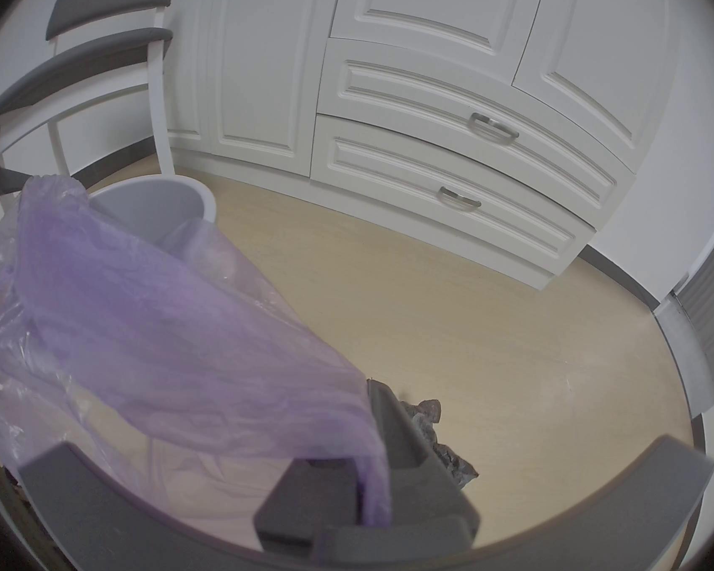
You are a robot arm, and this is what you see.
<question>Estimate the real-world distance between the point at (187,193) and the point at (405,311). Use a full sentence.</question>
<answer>The actual distance between the point at (187,193) and the point at (405,311) is close to 395 mm.</answer>
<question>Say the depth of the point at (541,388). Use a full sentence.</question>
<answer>The point at (541,388) lies at roughly 350 mm from the camera.</answer>
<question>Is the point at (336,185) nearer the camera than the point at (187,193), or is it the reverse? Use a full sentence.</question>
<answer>The nearer to the camera, of the point at (336,185) and the point at (187,193), is the point at (187,193).</answer>
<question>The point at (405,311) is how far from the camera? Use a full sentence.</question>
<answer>From the viewpoint of this photo, the point at (405,311) is 427 mm away.</answer>
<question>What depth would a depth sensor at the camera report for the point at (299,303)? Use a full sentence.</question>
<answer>Looking through the camera, the point at (299,303) is about 391 mm away.</answer>
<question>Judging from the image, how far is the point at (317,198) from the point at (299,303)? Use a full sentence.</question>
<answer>The point at (299,303) lies at a distance from the point at (317,198) of about 370 mm.</answer>
